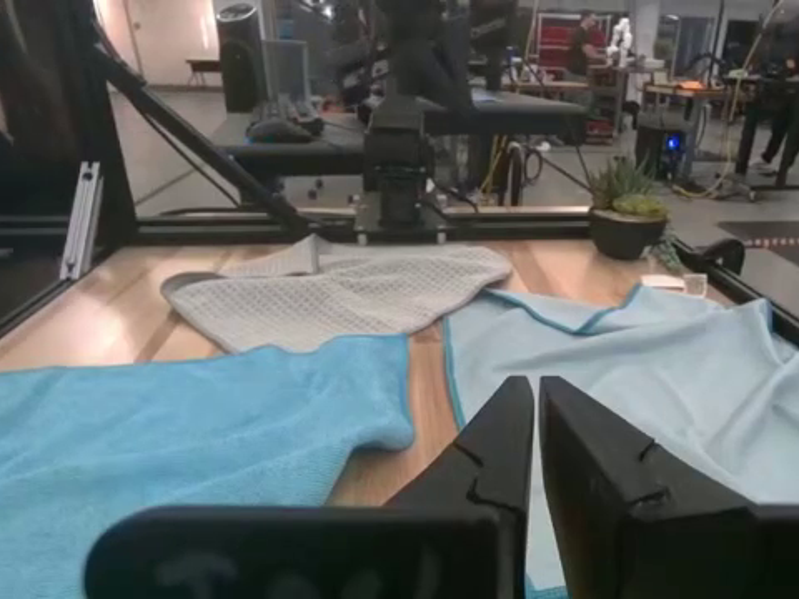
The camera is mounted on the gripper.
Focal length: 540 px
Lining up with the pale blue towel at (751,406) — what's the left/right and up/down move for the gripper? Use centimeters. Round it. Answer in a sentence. Correction is 19 cm to the right and 16 cm down.
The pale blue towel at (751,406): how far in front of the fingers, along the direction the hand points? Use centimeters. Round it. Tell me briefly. 26 cm or so.
